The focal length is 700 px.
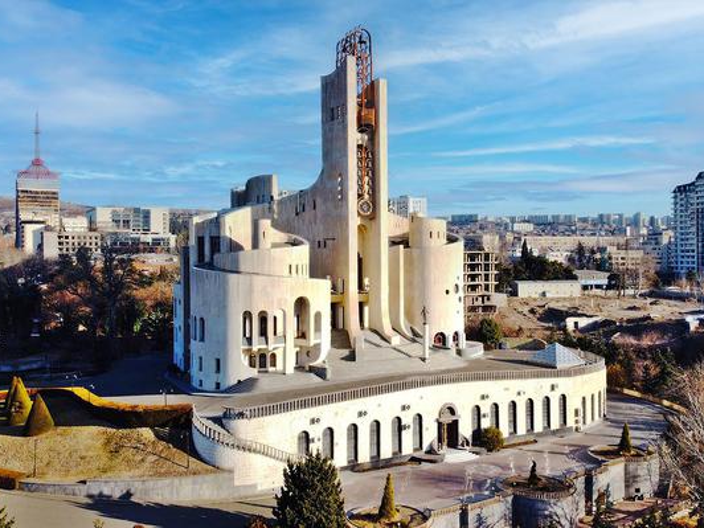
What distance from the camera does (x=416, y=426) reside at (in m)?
44.4

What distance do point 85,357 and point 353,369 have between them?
33237mm

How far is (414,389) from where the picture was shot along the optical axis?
1740 inches

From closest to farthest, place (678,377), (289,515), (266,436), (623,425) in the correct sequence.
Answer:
(289,515), (266,436), (623,425), (678,377)

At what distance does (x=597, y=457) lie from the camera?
140 ft

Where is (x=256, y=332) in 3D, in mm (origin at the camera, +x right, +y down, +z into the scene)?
(-6066, 4351, 44628)

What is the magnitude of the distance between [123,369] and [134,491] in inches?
1013

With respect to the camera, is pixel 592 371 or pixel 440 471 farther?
pixel 592 371

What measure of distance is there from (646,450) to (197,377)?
95.7 ft

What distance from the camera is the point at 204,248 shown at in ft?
178

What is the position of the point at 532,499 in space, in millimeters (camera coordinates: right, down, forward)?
(9204, 12001, 35741)

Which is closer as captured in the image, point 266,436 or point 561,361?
point 266,436

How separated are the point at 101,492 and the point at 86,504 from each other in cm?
94

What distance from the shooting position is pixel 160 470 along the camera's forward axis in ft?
115

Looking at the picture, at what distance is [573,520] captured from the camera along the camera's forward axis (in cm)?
3605

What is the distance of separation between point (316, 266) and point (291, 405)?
19288 mm

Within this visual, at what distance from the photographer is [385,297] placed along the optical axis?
55935 mm

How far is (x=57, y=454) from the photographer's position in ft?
119

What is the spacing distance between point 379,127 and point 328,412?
25.2 metres

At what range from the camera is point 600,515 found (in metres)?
35.1

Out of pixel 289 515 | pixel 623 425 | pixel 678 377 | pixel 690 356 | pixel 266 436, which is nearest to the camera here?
pixel 289 515

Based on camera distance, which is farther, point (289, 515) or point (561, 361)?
point (561, 361)

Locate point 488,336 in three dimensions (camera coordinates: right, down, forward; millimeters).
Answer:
(14737, 7829, 75537)
